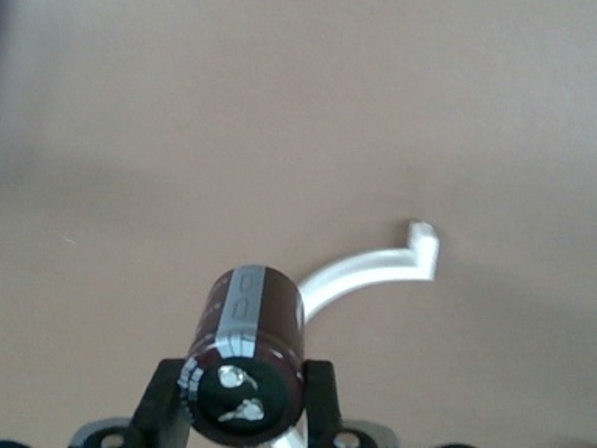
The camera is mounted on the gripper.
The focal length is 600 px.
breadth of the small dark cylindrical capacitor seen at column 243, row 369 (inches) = 1.0
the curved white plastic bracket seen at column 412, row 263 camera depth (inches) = 13.1
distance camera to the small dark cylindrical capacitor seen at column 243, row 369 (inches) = 5.4
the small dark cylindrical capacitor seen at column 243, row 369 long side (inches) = 1.9
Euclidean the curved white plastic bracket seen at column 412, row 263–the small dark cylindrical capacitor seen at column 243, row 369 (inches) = 8.3
